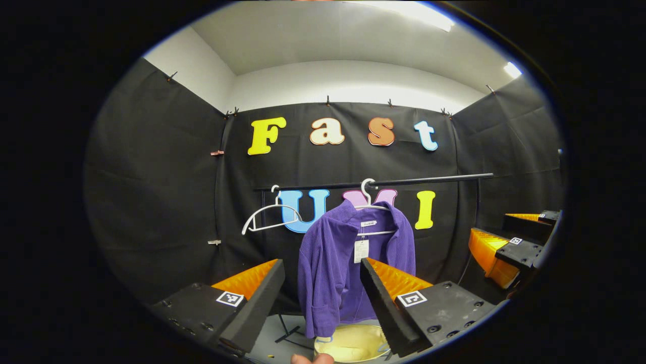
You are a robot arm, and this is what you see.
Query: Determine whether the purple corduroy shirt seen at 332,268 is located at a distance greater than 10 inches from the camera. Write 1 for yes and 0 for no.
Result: 1
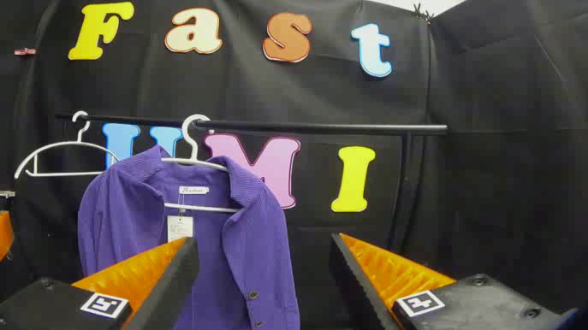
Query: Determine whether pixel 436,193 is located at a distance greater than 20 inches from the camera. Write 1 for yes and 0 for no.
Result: 1
